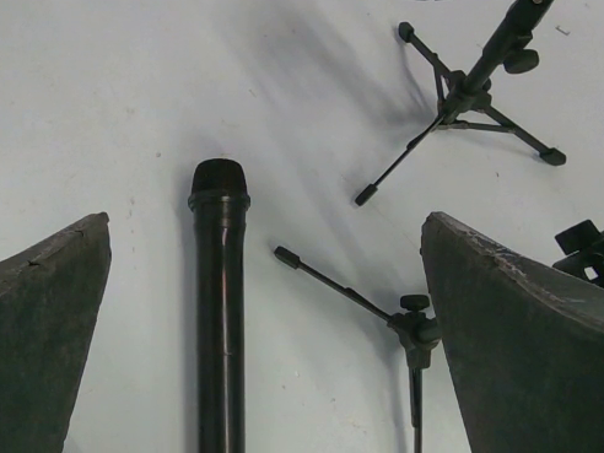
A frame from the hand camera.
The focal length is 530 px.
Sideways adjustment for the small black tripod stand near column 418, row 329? Something like 0.107 metres to the right.
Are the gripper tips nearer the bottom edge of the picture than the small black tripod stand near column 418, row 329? No.
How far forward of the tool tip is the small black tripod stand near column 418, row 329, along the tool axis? I'd say 0.069 metres.
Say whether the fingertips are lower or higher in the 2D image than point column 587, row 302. In the 2D image, the fingertips appear higher than point column 587, row 302.
